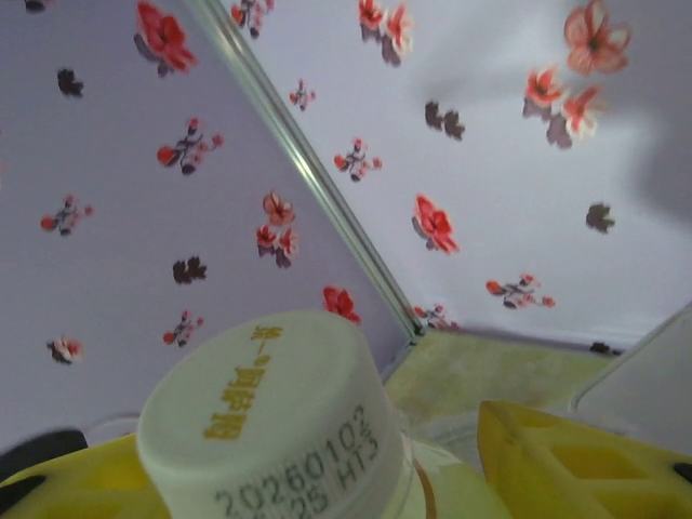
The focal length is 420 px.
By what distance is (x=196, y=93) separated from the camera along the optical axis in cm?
71.1

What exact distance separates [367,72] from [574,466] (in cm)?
61.6

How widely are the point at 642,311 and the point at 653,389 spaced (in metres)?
0.150

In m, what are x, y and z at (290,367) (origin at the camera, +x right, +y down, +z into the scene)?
(-0.009, 0.017, 0.067)

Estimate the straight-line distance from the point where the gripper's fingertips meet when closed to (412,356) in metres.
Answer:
0.785

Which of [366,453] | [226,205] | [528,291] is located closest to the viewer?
[366,453]

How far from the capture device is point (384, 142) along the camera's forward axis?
0.673 m

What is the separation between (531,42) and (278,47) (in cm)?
41.9

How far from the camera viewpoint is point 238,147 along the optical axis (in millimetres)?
754

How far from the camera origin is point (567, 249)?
56.6 cm

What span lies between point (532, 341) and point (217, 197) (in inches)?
23.54

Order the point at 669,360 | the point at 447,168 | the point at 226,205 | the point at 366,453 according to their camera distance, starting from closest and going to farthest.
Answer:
the point at 366,453 → the point at 669,360 → the point at 447,168 → the point at 226,205

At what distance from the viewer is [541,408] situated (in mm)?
593

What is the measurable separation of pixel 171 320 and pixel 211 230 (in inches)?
6.48

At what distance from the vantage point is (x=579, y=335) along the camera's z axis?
2.134 ft

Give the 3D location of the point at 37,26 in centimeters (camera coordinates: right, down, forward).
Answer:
(-44.0, -33.0, 58.9)

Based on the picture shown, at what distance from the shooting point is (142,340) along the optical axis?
0.668 metres

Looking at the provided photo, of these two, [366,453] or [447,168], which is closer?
[366,453]

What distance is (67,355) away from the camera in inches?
24.04

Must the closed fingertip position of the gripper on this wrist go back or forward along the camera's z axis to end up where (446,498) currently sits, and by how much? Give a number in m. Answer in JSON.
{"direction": "back", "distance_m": 0.024}

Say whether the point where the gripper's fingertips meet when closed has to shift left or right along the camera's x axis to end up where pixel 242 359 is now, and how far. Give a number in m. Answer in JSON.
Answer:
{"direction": "left", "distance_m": 0.020}

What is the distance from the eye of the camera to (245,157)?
30.09 inches

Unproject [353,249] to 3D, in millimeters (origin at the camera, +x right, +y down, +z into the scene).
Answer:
(8, -23, 887)

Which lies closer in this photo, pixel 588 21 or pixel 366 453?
pixel 366 453

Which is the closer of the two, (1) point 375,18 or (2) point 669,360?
(2) point 669,360

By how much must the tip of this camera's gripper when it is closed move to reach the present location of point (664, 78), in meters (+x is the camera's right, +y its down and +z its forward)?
(0.286, -0.202, 0.287)

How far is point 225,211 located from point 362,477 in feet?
2.387
